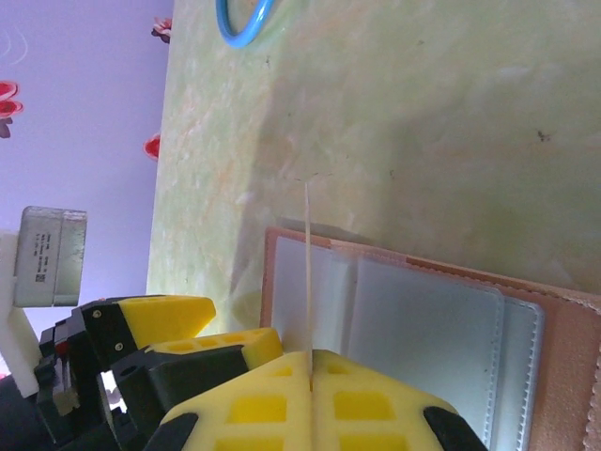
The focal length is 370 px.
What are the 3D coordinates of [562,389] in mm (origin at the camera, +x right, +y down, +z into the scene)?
(64, 40, 88)

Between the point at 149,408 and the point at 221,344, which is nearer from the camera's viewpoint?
the point at 149,408

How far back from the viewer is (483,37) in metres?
0.112

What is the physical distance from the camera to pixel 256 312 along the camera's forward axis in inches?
8.97

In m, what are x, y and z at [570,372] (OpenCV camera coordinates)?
(0.065, 0.035, 0.087)

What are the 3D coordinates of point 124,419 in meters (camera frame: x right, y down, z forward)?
(-0.068, 0.073, 0.137)

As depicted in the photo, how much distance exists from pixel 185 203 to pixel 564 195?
13.29 inches

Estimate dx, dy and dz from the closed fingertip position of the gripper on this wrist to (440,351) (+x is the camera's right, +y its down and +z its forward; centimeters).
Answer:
(4.2, 0.3, 2.1)

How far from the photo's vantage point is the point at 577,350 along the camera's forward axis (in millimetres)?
86

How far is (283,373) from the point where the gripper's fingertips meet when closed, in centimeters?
1.5

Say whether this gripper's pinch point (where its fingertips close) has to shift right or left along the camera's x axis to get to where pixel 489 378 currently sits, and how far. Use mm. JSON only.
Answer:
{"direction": "right", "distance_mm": 49}

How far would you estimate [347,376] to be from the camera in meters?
0.076

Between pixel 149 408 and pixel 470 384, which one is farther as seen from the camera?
pixel 149 408

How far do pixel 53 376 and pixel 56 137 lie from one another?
457 mm

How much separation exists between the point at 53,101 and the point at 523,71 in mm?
575

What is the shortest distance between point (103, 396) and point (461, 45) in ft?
0.627

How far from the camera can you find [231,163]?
27.6cm

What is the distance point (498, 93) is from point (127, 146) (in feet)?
1.812

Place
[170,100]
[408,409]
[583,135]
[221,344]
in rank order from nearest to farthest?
[408,409]
[583,135]
[221,344]
[170,100]

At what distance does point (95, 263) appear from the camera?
55.1cm

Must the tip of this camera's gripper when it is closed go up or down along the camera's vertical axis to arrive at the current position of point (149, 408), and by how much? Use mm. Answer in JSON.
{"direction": "down", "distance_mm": 30}

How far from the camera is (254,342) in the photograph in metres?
0.159

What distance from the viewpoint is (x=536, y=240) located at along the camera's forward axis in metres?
0.096

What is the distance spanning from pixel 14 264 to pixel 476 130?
0.183 meters

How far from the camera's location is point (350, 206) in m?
0.159

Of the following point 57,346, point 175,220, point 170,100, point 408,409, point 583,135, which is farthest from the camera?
point 170,100

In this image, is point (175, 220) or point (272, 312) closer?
point (272, 312)
